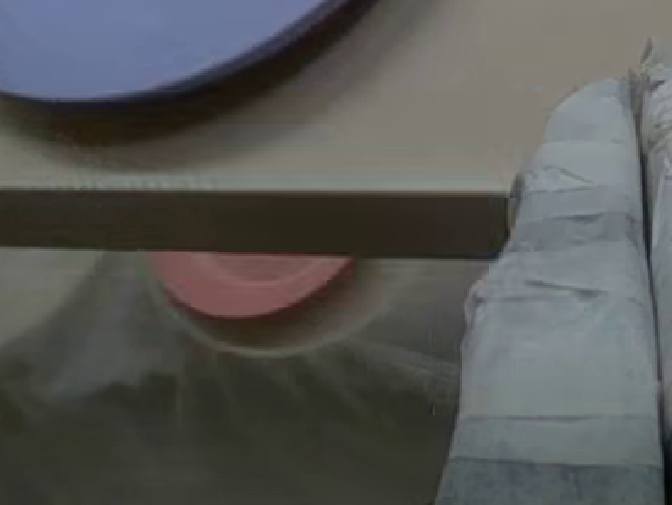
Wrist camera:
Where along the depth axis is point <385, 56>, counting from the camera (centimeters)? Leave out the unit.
31.7
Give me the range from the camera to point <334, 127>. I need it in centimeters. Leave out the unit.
31.5
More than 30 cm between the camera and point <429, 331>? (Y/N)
Y.
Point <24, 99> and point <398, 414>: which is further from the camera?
point <398, 414>
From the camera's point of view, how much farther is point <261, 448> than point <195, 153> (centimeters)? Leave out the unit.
56.4
